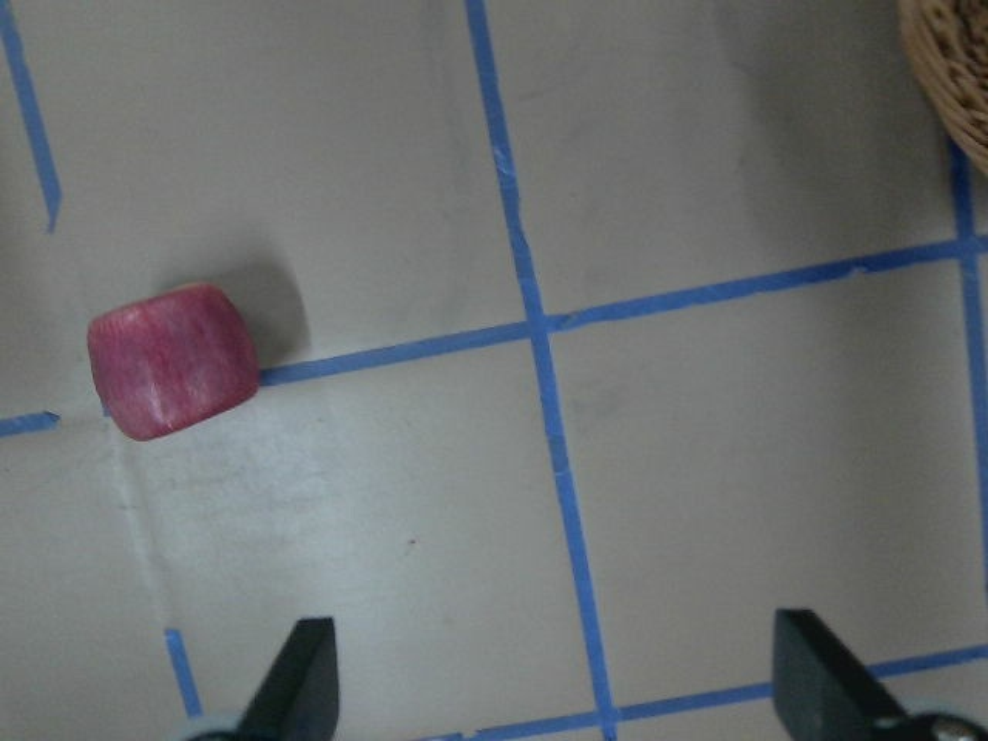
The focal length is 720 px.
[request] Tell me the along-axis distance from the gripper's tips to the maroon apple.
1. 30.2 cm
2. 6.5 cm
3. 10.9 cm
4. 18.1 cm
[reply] 4
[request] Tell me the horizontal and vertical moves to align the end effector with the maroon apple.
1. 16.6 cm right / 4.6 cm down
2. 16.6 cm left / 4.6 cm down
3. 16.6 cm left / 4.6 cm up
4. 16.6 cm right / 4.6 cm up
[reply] 3
